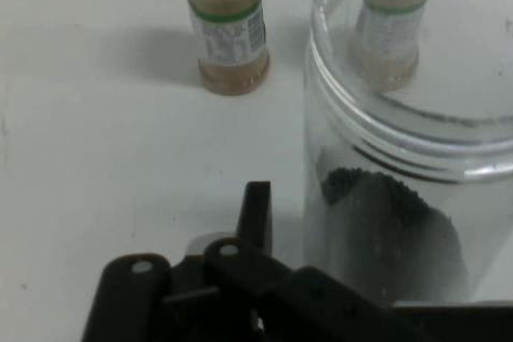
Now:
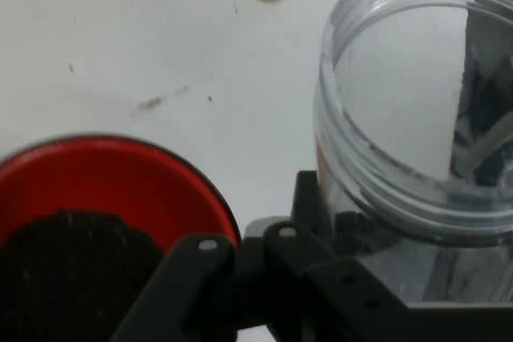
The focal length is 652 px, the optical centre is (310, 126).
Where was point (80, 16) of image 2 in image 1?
[140, 222]
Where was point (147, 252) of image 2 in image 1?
out of view
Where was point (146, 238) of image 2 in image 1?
out of view
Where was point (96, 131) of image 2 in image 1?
out of view
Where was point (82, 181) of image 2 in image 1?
out of view
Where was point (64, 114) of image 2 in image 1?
out of view
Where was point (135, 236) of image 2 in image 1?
out of view
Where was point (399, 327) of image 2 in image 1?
on the gripper
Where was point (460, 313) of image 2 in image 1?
on the gripper
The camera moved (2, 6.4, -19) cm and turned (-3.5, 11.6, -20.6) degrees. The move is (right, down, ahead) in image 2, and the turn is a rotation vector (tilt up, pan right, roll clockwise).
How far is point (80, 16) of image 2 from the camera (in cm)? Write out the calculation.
In image 1: (140, 222)
Lens distortion: small
Corrected for the turn = (140, 222) rotated by (3.5, -11.6, 20.6) degrees = (-25, 93)
Disparity in x = -25 - 80 = -105 px
Pixels from centre = -25 - 310 = -335 px
Depth = (focal length * move right - pixels from centre * move ahead) / disparity = (652 * 2 - (-335) * (-19)) / (-105) = (1304 - 6365) / (-105) = -5061 / (-105) = 48.2 cm
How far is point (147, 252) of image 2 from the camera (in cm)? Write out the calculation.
In image 1: out of view, so can't triangulate
Estimated depth ≈ 40.0 cm
